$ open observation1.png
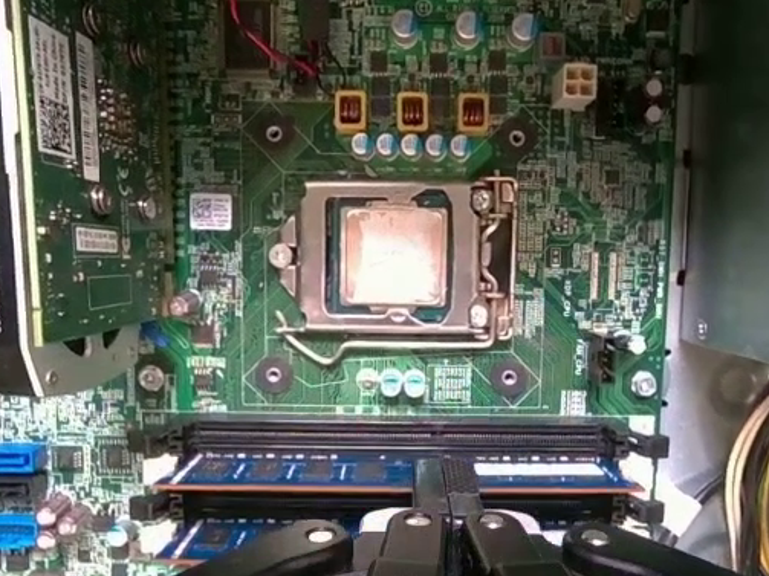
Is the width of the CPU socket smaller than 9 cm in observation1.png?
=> Yes.
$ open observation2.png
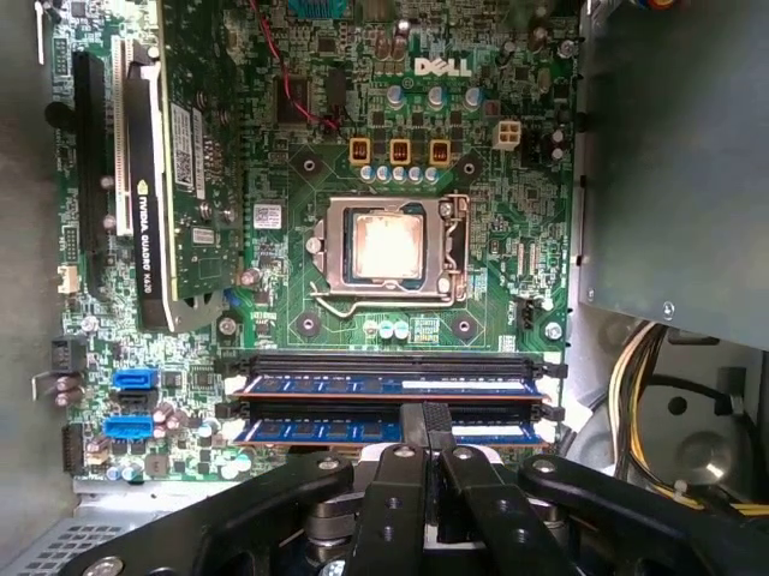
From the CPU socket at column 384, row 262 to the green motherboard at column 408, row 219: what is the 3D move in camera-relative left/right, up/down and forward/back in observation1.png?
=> Right by 0.7 cm, up by 1.3 cm, back by 0.1 cm.
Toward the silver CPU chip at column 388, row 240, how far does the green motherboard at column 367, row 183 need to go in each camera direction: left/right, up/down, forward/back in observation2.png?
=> Right by 1.0 cm, down by 2.7 cm, back by 0.2 cm.
